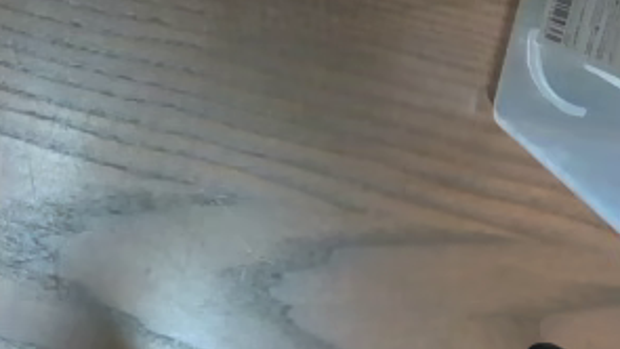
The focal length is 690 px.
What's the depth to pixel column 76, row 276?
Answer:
Approximately 24.1 centimeters.
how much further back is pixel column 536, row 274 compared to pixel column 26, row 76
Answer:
Approximately 7.7 centimeters.
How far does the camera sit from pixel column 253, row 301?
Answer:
Approximately 26.2 centimeters.
